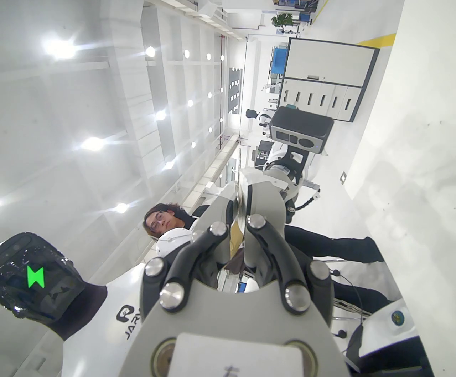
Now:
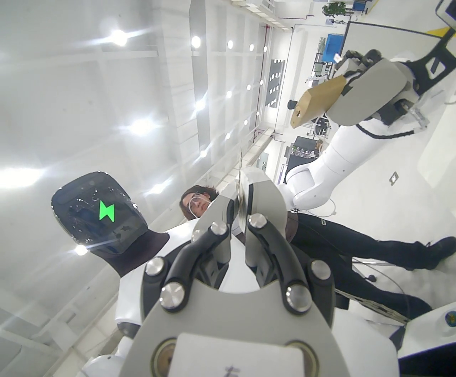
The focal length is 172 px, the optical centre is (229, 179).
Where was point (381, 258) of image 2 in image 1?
[336, 255]
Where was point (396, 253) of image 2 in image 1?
[349, 251]
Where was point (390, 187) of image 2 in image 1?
[341, 186]
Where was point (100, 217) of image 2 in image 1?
[29, 285]
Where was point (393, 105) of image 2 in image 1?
hidden
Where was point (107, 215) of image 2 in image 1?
[36, 282]
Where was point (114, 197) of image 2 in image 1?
[43, 258]
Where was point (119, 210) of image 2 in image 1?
[50, 271]
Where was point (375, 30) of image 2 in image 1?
[315, 44]
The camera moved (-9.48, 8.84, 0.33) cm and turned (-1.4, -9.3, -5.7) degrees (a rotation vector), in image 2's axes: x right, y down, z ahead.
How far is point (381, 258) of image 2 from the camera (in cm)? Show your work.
Same point in image 1: (336, 255)
Lens distortion: too large to triangulate
Estimated depth ≈ 104.8 cm
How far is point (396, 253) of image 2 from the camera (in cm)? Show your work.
Same point in image 1: (349, 251)
Lens distortion: too large to triangulate
Estimated depth ≈ 99.5 cm
